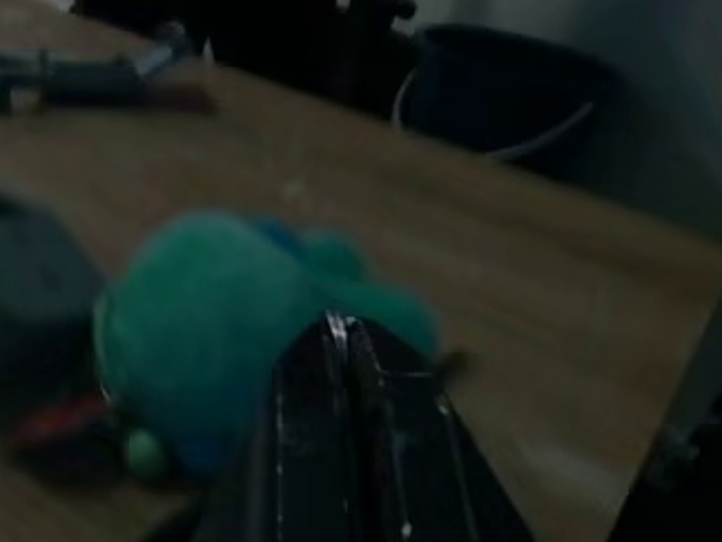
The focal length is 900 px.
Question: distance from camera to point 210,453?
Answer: 24.3 cm

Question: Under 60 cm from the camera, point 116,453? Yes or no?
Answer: yes

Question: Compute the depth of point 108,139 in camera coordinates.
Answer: 45.5 cm

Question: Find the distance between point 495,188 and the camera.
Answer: 48.6 cm

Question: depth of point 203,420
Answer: 24.0 cm

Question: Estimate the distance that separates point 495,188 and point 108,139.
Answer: 20.7 cm

